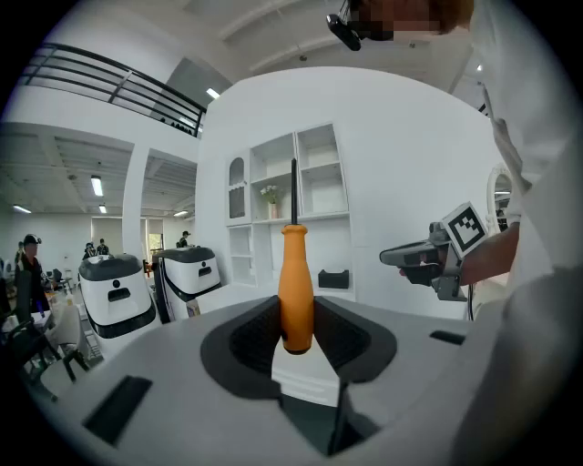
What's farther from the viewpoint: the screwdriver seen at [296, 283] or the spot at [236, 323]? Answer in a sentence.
The farther one is the screwdriver seen at [296, 283].
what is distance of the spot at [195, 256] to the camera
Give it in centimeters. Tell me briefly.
Looks like 114.7 cm.
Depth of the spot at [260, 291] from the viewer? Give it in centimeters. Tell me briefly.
Estimated at 93.1 cm.
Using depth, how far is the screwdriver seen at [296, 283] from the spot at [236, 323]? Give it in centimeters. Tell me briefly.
Estimated: 5.2 cm.
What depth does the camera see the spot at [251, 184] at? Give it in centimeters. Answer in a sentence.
The depth is 102.3 cm.
